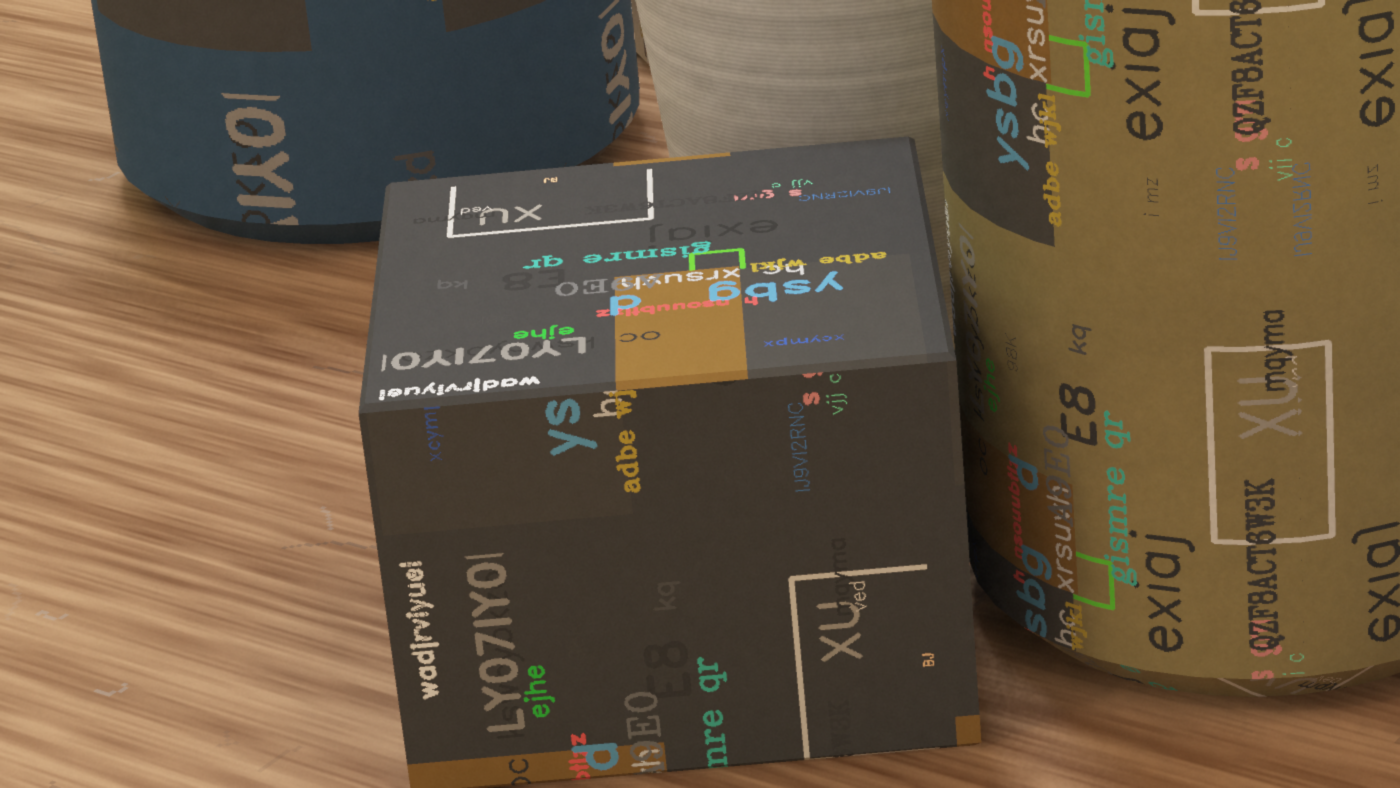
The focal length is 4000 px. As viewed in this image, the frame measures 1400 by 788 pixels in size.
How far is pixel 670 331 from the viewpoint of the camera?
467mm

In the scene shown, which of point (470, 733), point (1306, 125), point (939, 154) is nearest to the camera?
point (1306, 125)

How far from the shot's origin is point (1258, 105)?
44.2 centimetres

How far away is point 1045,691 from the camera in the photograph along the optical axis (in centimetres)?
48.8

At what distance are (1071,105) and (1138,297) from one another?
0.078 feet

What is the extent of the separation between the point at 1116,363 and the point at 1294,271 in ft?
0.079

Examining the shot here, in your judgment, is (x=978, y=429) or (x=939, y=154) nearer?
(x=978, y=429)

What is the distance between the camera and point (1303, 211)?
44.8 cm

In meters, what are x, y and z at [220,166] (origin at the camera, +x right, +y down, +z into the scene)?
(-0.075, -0.035, 0.624)

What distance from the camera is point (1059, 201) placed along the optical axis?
1.500ft

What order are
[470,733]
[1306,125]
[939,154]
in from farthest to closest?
[939,154] > [470,733] > [1306,125]

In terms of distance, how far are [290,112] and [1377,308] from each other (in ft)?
0.707

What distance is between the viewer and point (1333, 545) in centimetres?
46.7

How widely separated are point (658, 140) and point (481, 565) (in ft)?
0.667

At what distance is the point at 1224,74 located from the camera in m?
0.441

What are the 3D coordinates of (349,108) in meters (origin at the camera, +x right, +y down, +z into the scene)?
(-0.054, -0.044, 0.614)

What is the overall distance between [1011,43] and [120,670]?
14.5 centimetres

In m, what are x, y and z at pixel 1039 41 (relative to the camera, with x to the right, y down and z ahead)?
(0.038, -0.040, 0.450)

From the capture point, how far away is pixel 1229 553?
1.534ft

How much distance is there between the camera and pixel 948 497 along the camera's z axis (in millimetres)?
462

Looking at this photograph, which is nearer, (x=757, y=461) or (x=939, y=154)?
(x=757, y=461)

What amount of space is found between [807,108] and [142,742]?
12.2cm

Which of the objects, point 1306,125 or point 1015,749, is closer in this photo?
point 1306,125
